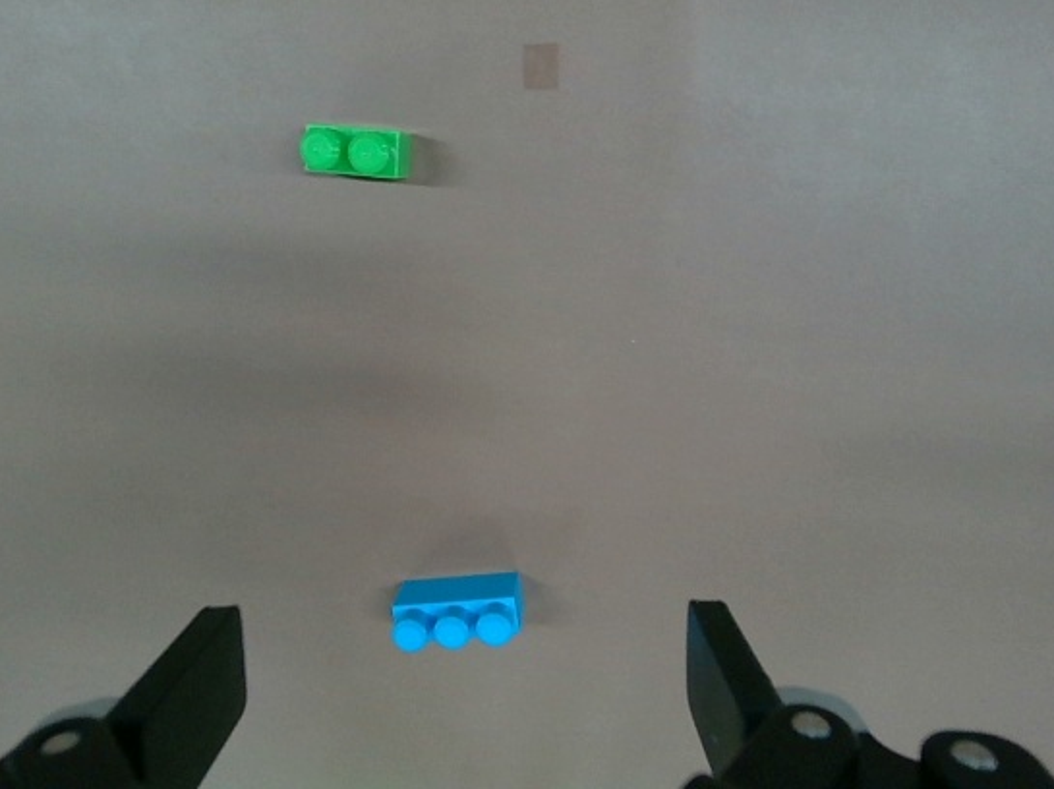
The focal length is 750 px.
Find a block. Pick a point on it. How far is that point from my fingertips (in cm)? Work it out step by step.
Where the fingertips would meet: at (469, 616), depth ≈ 16.4 cm
Block: at (453, 610), depth ≈ 56.0 cm
Forward = object depth − fingertip depth = 56.0 − 16.4 = 39.6 cm
Right of the fingertips ≈ -3.7 cm
Down from the fingertips ≈ 14.5 cm
Distance = √(forward² + right² + down²) = √(39.6² + (-3.7)² + 14.5²) = 42.3 cm
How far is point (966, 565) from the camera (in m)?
0.558
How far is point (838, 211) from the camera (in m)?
0.511
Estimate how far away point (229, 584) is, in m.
0.614
